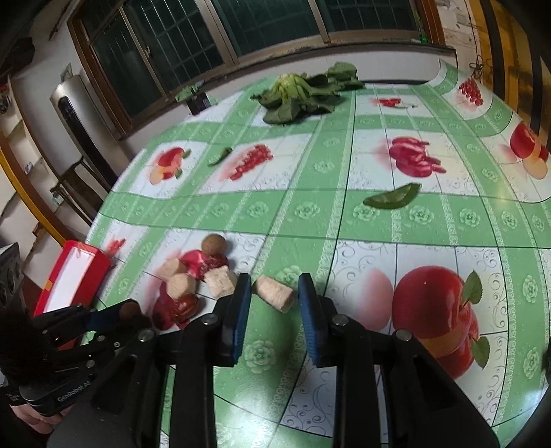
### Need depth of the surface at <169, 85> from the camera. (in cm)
125.3 centimetres.

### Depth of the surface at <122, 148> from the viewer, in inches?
About 59.1 inches from the camera.

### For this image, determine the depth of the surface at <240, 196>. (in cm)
It's roughly 23.4 centimetres from the lens.

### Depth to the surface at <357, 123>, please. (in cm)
26.9 centimetres or so.

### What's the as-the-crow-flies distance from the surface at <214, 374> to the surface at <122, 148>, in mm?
Approximately 2118 millimetres.

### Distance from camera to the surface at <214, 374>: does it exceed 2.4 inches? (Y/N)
Y

